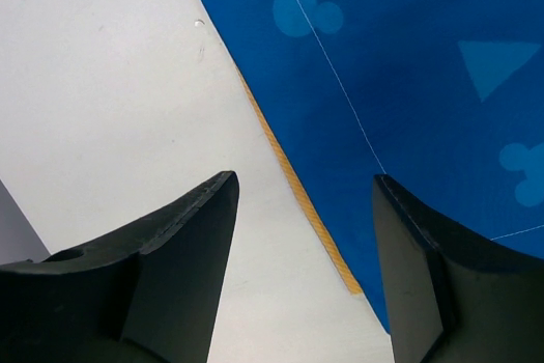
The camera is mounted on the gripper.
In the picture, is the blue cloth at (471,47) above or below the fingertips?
above
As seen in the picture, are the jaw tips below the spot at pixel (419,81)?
yes
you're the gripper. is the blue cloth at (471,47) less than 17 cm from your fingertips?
yes
